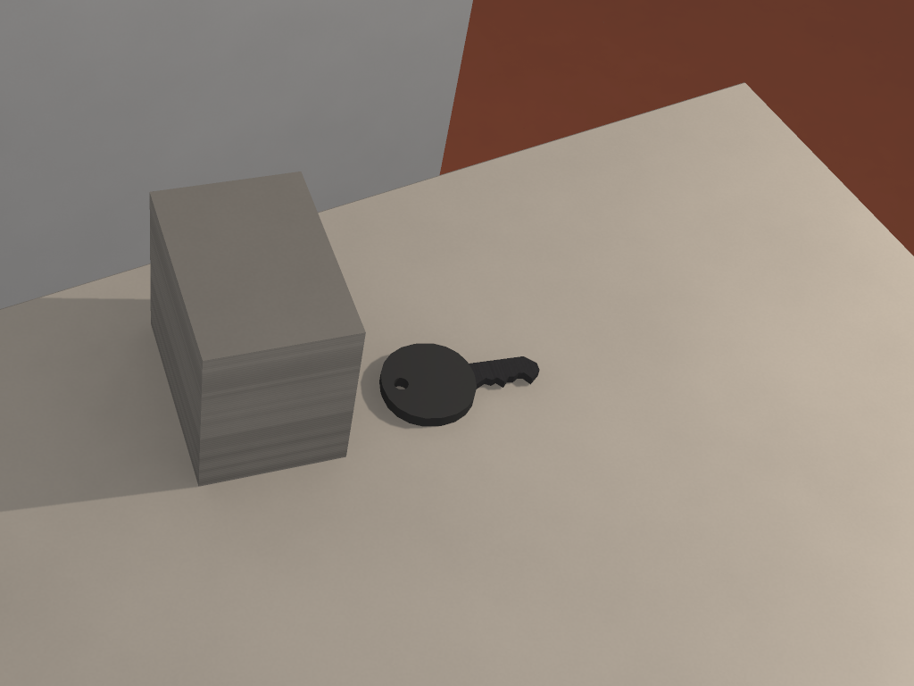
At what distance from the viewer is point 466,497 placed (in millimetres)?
389

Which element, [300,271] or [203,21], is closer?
[300,271]

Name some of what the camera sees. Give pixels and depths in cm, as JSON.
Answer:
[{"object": "block", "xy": [253, 326], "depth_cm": 35.0}]

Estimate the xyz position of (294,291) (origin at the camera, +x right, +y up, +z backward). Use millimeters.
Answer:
(-38, 12, -359)

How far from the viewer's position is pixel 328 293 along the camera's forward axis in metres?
0.360

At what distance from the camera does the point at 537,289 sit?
0.440 m

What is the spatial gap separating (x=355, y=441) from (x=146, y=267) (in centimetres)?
8.2

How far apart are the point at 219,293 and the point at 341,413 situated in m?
0.045

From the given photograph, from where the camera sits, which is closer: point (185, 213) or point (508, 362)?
point (185, 213)

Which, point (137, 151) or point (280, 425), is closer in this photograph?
point (280, 425)

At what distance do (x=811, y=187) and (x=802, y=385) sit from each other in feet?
0.280

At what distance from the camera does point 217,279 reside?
35.7 centimetres

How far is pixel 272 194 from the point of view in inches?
14.89

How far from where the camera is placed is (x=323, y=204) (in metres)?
0.731

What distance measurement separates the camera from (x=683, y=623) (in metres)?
0.374

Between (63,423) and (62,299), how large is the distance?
42 mm

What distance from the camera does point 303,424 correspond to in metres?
0.374

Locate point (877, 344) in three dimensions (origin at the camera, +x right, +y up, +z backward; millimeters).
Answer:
(124, 0, -446)
